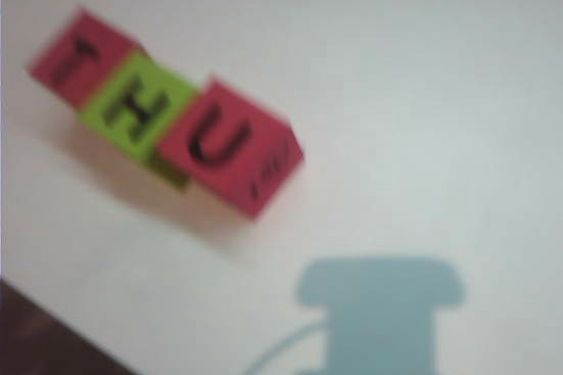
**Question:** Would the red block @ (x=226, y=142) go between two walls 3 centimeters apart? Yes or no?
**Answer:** no

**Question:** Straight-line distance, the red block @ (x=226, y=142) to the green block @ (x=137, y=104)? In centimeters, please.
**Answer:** 5.6 centimeters

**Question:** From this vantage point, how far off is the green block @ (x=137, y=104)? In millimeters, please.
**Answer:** 243 millimeters

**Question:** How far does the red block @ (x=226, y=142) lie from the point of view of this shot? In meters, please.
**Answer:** 0.229 meters

